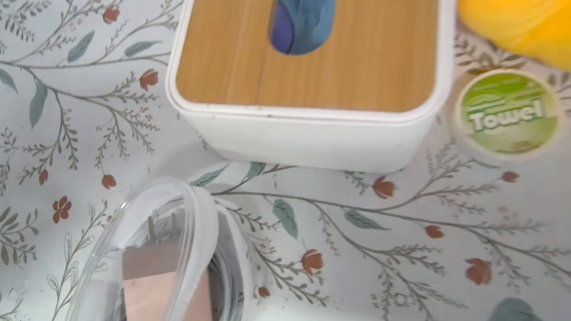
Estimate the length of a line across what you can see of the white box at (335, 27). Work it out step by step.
True span ≈ 12.5 cm
Edge pixels: (178, 22), (454, 32)
Span in pixels = sqrt((454 - 178)^2 + (32 - 22)^2) = 276 px
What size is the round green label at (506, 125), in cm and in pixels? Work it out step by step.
True span ≈ 4.5 cm
Edge pixels: (506, 69), (506, 160)
Span in pixels = 160 - 69 = 91 px
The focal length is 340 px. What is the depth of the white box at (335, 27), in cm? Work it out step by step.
Depth = focal length * true span / span in pixels = 340 * 12.5 / 276 = 15.4 cm
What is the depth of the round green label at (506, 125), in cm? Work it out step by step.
Depth = focal length * true span / span in pixels = 340 * 4.5 / 91 = 16.8 cm
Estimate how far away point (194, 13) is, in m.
0.173
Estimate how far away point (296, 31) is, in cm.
16.7
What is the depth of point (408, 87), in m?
0.134
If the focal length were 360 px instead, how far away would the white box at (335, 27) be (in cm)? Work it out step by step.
Depth = focal length * true span / span in pixels = 360 * 12.5 / 276 = 16.3 cm
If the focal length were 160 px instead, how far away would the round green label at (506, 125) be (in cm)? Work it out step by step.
Depth = focal length * true span / span in pixels = 160 * 4.5 / 91 = 7.9 cm
